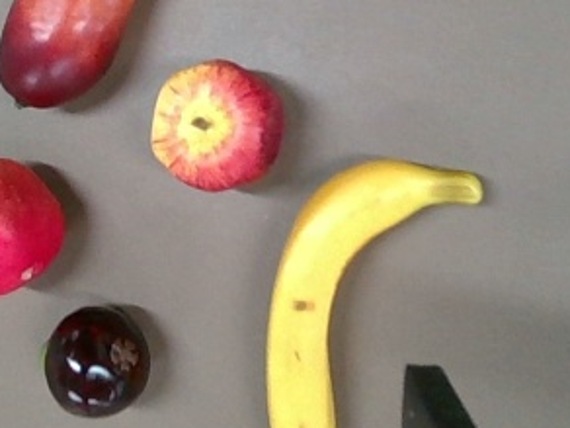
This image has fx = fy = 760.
Tallying items from right to left across the image, does the apple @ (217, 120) get tallied before the banana?
[a] yes [b] no
-> b
If the picture were mirrored horizontally, on which side of the banana would the dark fruit @ (96, 354) show up, left or right?
[a] right [b] left
-> a
Going left to right through the image, is the dark fruit @ (96, 354) the first of the dark fruit @ (96, 354) and the apple you would count?
[a] yes [b] no
-> a
